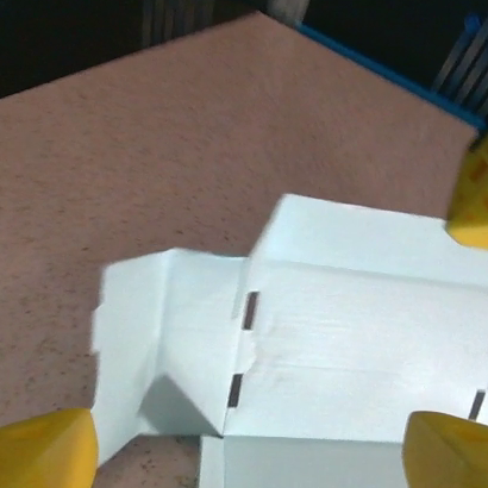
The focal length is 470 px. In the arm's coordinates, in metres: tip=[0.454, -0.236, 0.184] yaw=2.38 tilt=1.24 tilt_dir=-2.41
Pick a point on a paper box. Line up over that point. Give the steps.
Paper box: at (374, 349)
Spot straight below the gripper: below the image
Error right in the image ≈ 0.093 m
Error up in the image ≈ 0.100 m
Image right, in the arm's axes = (cos(yaw), sin(yaw)) = (cos(2.38), sin(2.38)) = (-0.724, 0.690)
Image up, in the arm's axes = (-sin(yaw), cos(yaw)) = (-0.690, -0.724)
Move = error right × image right + error up × image up = 0.093 × (-0.724, 0.690) + 0.100 × (-0.690, -0.724) = (-0.136, -0.008) m
New position = tip + move = (0.454, -0.236) + (-0.136, -0.008) = (0.318, -0.244) m
Length of the move = √((-0.136)² + (-0.008)²) = 0.136 m
Lined up already (within 0.02 m)? 0.136 ≥ 0.02, so no
